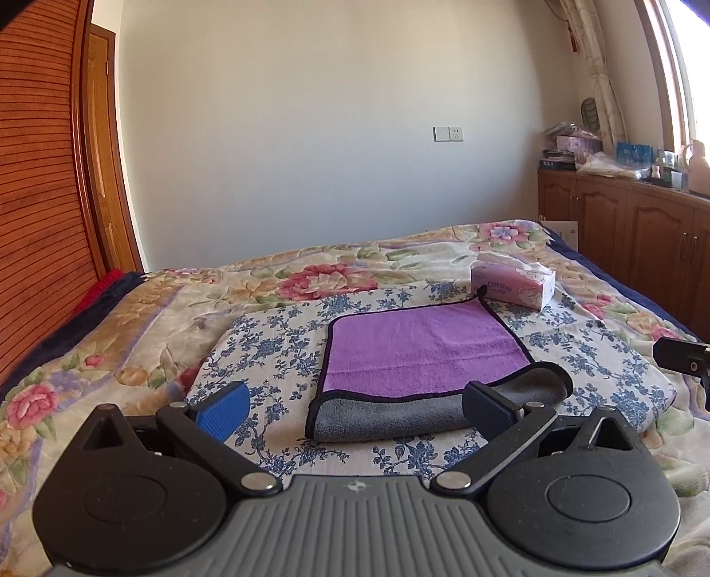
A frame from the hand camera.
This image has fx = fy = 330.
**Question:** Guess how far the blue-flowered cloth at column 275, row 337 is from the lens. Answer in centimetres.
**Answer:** The depth is 56.6 cm.

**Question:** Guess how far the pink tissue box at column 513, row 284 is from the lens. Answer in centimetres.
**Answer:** The depth is 56.1 cm.

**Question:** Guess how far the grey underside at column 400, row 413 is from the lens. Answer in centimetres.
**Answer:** The depth is 33.1 cm.

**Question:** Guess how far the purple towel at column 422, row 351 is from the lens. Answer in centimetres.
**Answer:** The depth is 46.5 cm.

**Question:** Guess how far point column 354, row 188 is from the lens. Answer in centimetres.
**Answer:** The depth is 172.3 cm.

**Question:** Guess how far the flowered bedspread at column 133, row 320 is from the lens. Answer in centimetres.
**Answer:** The depth is 66.4 cm.

